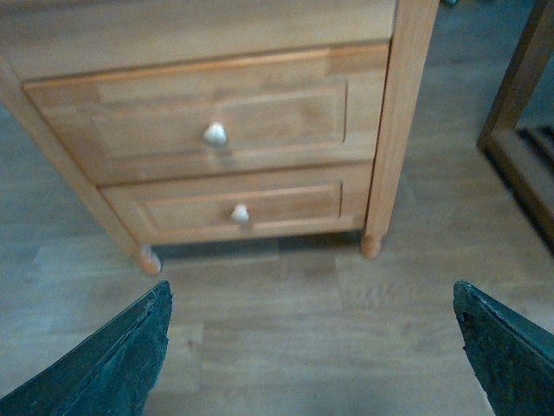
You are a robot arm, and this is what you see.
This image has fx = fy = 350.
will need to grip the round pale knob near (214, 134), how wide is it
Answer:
1 inch
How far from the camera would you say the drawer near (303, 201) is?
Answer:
20 inches
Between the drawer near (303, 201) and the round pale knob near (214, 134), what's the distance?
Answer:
7 inches
